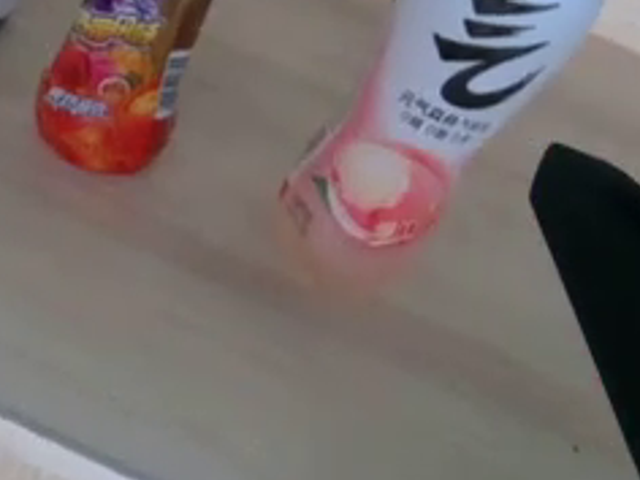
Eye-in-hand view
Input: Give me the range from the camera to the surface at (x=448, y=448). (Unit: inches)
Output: 15.2 inches.
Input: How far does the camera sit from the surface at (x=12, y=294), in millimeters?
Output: 340 millimeters.
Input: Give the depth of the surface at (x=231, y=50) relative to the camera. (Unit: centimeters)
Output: 50.8 centimeters.
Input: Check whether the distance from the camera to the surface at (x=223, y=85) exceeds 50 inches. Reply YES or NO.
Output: NO.
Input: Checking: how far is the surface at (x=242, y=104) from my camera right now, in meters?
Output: 0.478 meters.
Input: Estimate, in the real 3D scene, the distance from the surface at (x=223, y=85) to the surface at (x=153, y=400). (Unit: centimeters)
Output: 20.6 centimeters.
